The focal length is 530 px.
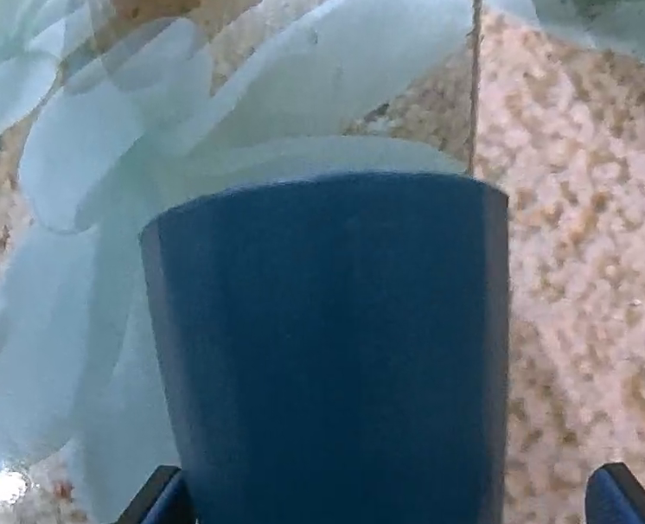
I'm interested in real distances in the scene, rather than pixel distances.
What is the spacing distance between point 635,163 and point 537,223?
1.45 inches

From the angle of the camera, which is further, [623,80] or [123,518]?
[623,80]

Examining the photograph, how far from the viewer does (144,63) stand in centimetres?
18.3

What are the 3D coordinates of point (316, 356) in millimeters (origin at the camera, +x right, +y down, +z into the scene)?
(-1, 13, 74)

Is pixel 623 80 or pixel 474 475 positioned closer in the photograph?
pixel 474 475

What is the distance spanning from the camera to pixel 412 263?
0.247 feet

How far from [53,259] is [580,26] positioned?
198mm

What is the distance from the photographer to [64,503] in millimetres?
164

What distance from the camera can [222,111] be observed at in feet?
0.557

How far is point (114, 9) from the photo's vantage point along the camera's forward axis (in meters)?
0.194

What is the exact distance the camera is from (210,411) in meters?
0.082

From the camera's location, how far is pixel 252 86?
169 millimetres

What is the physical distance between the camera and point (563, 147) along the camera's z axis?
14.1cm

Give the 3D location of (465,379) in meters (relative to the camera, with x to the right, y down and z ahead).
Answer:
(0.022, 0.018, 0.079)

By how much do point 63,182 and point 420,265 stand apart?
15.9 centimetres

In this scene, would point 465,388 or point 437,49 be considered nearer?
point 465,388

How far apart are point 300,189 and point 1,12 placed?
0.837ft

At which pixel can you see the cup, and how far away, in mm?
(337, 429), 74 mm
